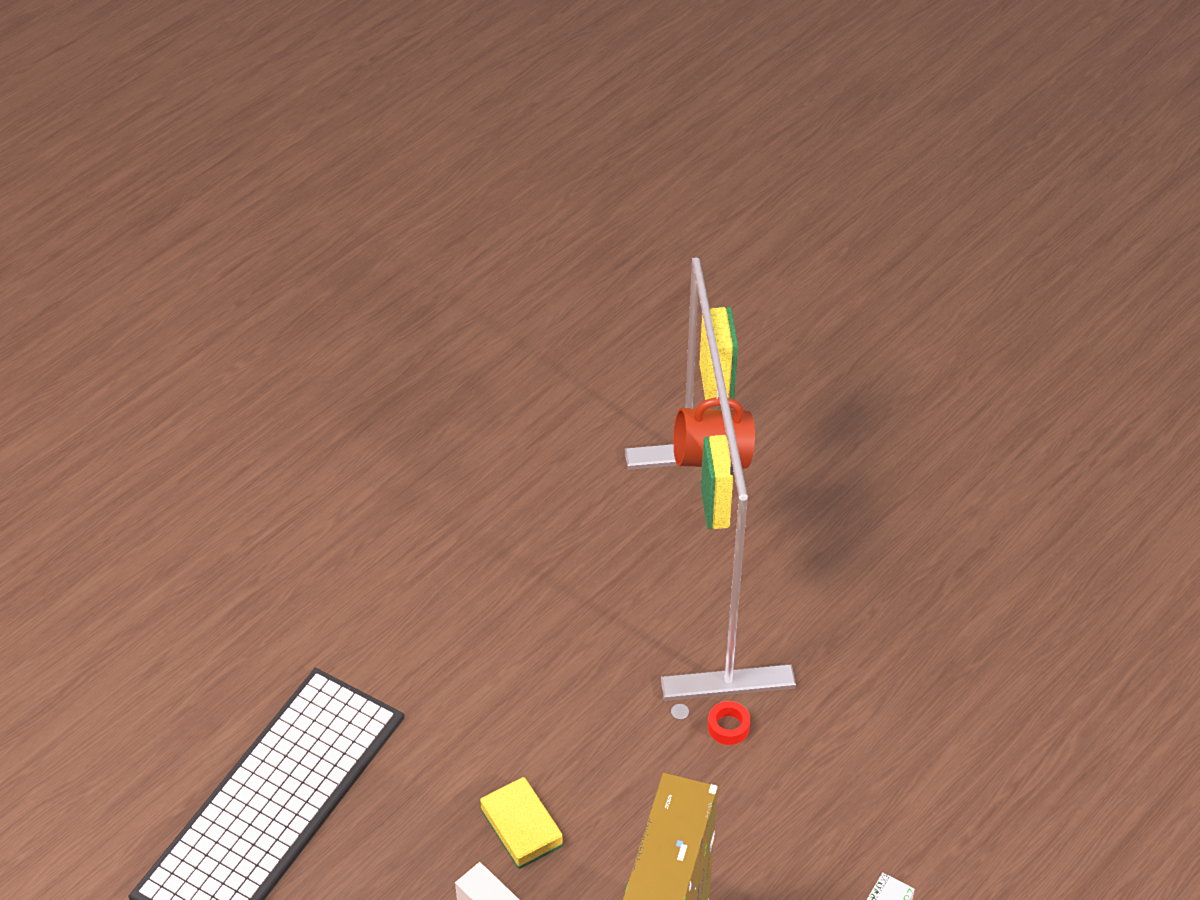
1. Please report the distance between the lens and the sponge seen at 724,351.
~2.46 m
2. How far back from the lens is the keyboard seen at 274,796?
~2.46 m
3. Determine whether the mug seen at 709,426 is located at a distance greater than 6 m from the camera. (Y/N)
N
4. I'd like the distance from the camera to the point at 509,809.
~2.44 m
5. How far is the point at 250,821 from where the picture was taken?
~2.44 m
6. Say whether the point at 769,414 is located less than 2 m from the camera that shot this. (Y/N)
N
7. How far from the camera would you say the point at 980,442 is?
~2.83 m
